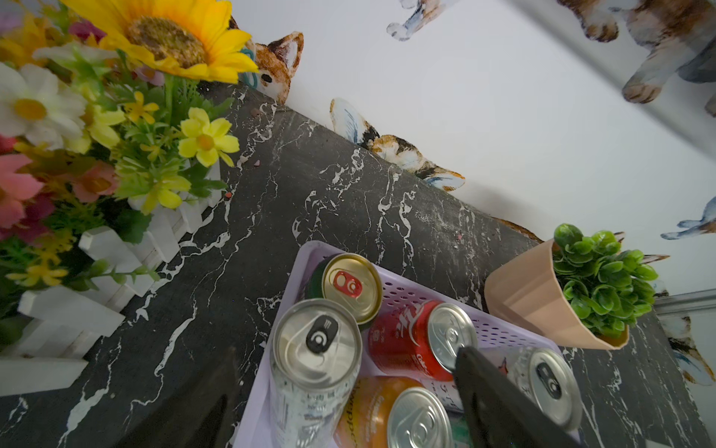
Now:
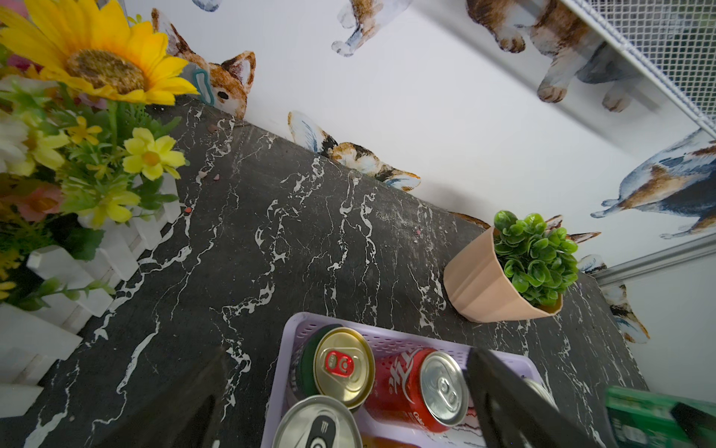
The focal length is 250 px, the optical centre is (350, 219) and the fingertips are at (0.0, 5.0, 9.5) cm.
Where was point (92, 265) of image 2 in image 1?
[138, 247]
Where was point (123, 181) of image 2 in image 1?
[176, 165]
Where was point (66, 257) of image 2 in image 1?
[115, 239]
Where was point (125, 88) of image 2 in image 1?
[186, 62]
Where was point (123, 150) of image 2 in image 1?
[178, 131]
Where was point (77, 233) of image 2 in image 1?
[126, 214]
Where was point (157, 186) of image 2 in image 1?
[206, 171]
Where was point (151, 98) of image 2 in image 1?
[214, 75]
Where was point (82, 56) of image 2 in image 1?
[144, 23]
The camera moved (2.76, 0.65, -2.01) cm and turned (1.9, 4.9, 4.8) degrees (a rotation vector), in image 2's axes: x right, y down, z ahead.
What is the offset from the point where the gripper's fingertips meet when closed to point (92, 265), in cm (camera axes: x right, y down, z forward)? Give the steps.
Same point in image 1: (138, 247)
Lens distortion: small, but non-square pixels can throw off triangulation
Depth ≈ 20.6 cm
Right of the camera ≈ -21.3 cm
Down from the camera ≈ 3.6 cm
Offset = (right, down, depth) - fingertips = (-21.3, 3.6, 20.6) - (0.0, 5.0, 9.5) = (-21.3, -1.4, 11.1) cm
If I closed now, would that point be between the fingertips? no
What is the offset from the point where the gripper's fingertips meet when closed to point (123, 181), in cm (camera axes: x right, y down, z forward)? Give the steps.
Same point in image 1: (176, 165)
Lens distortion: small
With the camera's turn undone = (176, 165) rotated by (-1.9, -4.9, -4.8) degrees = (139, 187)
Parallax in x = 139 - 123 = 16 px
Pixels from centre = 139 - 350 = -211 px
Depth = (focal length × move right - pixels from centre × move ahead) / parallax = (250 × 2.76 - (-211) × (-2.01)) / 16 = (690 - 424.11) / 16 = 265.89 / 16 = 16.6 cm
Right of the camera ≈ -15.0 cm
Down from the camera ≈ -2.3 cm
Offset = (right, down, depth) - fingertips = (-15.0, -2.3, 16.6) - (0.0, 5.0, 9.5) = (-15.0, -7.3, 7.1) cm
If I closed now, would that point be between the fingertips? no
